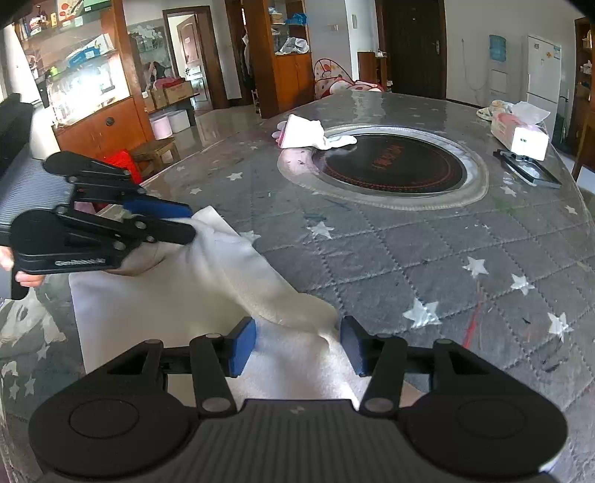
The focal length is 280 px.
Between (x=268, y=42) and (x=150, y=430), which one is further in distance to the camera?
(x=268, y=42)

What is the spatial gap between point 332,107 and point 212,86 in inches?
171.57

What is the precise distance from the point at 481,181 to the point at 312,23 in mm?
3858

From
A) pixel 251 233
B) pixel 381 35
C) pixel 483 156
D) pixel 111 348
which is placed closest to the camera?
pixel 111 348

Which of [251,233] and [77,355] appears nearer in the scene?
[77,355]

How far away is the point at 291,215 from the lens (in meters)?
0.281

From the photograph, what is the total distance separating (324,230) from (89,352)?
0.222 m

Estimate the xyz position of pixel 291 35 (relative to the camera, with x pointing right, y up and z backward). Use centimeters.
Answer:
(-7.5, 298.8, -284.4)

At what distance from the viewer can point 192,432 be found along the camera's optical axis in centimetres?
4.7

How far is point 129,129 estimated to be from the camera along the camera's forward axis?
1.673 meters

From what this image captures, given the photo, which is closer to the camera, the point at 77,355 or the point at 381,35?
the point at 77,355

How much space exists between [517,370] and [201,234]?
26.3 cm

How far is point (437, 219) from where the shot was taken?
249 mm

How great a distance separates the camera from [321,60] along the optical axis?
3029 mm

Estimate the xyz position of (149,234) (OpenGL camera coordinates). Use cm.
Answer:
(-10.9, 1.7, -18.3)

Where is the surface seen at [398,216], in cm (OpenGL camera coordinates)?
(10.0, 4.0, -26.1)

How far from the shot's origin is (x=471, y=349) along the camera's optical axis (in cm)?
14.7

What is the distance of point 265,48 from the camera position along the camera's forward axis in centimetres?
256.0

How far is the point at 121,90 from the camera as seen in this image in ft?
4.950

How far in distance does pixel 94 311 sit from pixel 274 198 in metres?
0.222

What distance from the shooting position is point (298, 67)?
9.787 ft

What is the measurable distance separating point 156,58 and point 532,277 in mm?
4985

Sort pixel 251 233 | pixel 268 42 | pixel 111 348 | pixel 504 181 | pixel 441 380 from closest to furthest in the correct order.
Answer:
pixel 441 380, pixel 111 348, pixel 251 233, pixel 504 181, pixel 268 42
